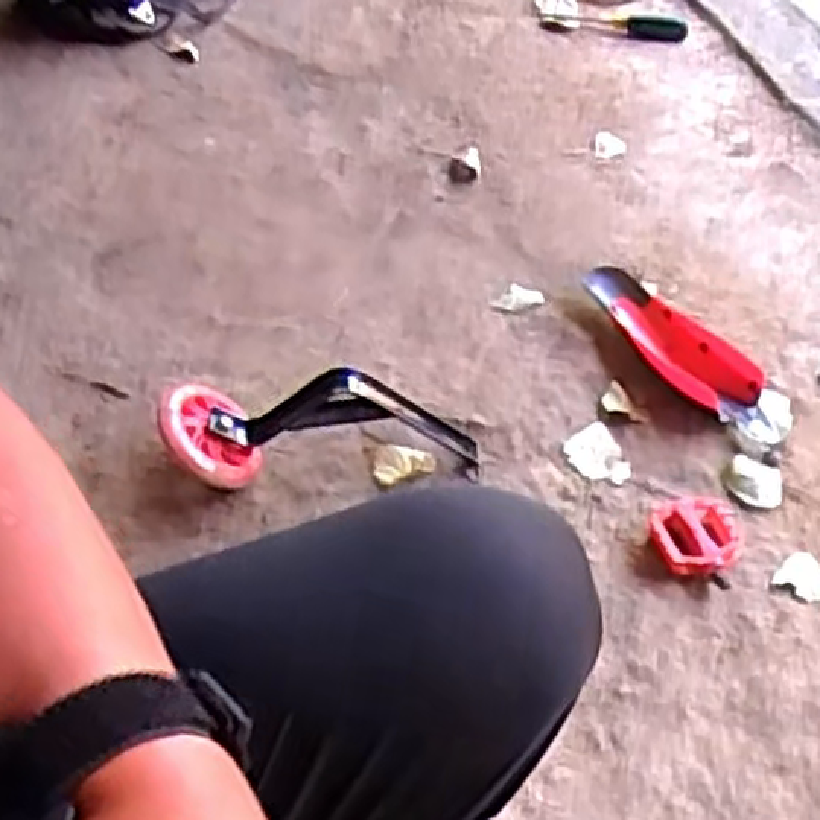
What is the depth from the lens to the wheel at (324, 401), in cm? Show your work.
Opposite edges: (168, 454), (471, 436)
Real size across the line of sight ≈ 28.2 cm
Size in the image = √((471 − 168)² + (454 − 436)²) = 304 px
Focal length ≈ 1120 px
Distance from the camera = focal length × real size ÷ size in the image = 1120 × 28.2 ÷ 304 = 103.9 cm
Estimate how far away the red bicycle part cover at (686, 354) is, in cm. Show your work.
Opposite edges: (584, 284), (757, 403)
Real size across the line of sight ≈ 22.7 cm
Size in the image = √((757 − 584)² + (403 − 284)²) = 210 px
Distance from the camera = focal length × real size ÷ size in the image = 1120 × 22.7 ÷ 210 = 121.1 cm
